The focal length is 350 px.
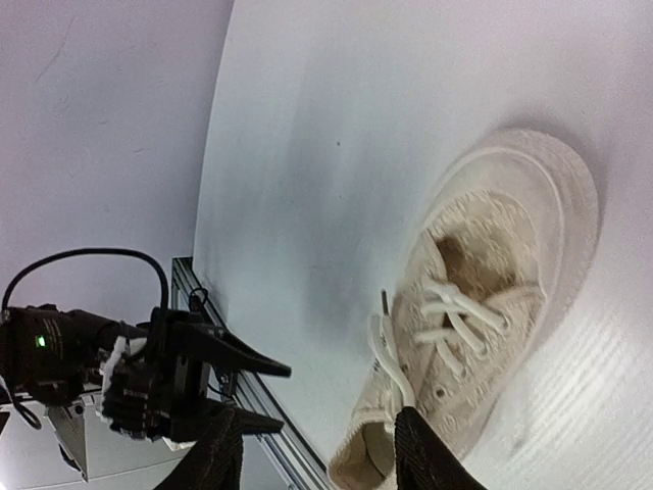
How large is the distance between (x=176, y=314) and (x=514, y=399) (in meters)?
0.241

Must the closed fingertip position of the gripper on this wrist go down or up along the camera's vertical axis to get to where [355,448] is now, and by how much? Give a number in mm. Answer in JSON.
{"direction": "down", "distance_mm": 78}

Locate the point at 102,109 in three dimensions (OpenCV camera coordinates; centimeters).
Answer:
(-34.0, -21.3, 45.2)

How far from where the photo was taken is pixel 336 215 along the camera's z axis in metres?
0.308

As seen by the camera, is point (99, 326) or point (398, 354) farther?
point (99, 326)

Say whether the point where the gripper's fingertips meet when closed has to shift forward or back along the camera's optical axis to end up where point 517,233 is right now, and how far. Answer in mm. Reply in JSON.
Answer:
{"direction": "forward", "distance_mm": 45}

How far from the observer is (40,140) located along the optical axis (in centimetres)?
41.4

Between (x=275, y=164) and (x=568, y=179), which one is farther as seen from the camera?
(x=275, y=164)

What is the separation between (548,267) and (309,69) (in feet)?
0.945

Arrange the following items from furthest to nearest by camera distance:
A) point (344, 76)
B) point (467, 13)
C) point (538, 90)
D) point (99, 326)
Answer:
1. point (344, 76)
2. point (99, 326)
3. point (467, 13)
4. point (538, 90)

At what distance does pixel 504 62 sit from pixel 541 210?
108mm

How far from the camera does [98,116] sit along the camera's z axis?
45.3 centimetres

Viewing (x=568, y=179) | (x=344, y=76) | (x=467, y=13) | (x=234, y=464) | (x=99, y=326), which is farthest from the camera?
(x=344, y=76)

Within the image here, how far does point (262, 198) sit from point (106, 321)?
22.8 centimetres

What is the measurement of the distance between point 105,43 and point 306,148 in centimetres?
38.1

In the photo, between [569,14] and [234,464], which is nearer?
[234,464]

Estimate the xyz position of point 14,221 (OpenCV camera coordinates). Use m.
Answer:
(-0.516, -0.042, 0.440)

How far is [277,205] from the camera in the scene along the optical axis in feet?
1.272

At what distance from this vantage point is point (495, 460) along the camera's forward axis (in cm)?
19.0

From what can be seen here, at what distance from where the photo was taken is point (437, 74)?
21.1 cm

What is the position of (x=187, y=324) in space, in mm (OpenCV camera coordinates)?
(-94, 56, 236)

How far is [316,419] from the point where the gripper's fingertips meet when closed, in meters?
0.301

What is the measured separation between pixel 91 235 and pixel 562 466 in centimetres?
69.5

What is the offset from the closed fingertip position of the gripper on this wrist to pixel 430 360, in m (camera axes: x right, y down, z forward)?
(0.054, 0.007, 0.071)

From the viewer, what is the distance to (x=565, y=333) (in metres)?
0.158

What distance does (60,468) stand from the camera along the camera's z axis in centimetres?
112.3

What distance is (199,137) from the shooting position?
1.860 feet
